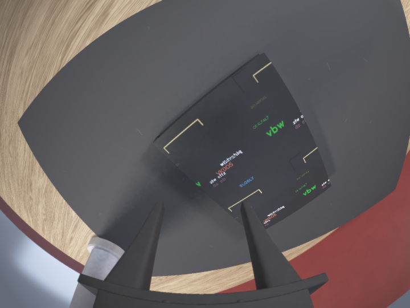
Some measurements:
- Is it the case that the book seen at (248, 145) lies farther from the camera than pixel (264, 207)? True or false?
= False
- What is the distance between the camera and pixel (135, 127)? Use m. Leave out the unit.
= 0.18
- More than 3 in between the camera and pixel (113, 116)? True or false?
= True
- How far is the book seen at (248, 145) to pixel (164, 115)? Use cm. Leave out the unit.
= 9
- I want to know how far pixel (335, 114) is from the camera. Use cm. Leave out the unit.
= 17
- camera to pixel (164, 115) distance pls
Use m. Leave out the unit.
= 0.17
